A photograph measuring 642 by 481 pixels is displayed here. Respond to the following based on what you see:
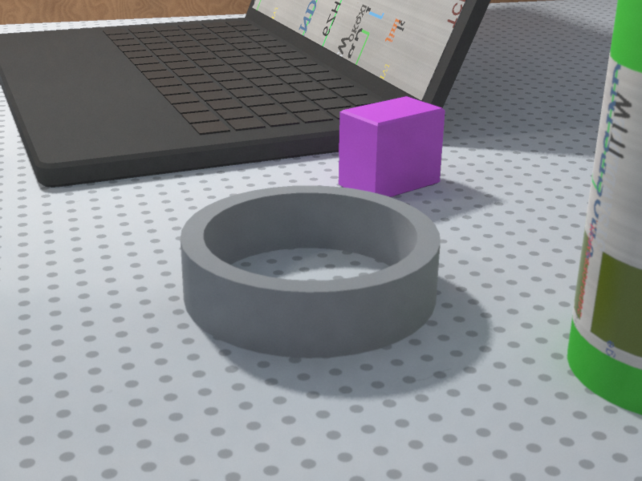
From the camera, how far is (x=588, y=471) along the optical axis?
248 mm

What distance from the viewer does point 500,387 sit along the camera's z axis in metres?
0.284

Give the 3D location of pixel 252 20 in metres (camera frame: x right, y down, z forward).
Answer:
(-0.054, -0.173, 0.729)

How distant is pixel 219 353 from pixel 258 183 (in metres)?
0.153

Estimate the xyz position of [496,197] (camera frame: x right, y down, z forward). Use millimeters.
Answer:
(81, -20, 427)

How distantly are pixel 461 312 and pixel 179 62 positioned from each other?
33.6 centimetres

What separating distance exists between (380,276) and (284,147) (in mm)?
183

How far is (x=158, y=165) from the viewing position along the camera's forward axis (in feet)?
1.458

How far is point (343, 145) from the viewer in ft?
1.399

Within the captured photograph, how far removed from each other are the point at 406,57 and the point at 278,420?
11.94 inches

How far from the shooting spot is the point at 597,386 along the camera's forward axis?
28.0cm

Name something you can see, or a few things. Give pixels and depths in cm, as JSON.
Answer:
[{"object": "block", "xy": [391, 146], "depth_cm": 41.3}]

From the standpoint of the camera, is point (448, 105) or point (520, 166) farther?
point (448, 105)

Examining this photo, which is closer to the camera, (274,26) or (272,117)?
(272,117)

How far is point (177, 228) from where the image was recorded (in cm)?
39.1

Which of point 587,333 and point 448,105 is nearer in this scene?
point 587,333

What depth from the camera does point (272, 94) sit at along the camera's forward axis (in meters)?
0.535

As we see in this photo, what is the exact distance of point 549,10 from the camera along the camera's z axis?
2.785 feet
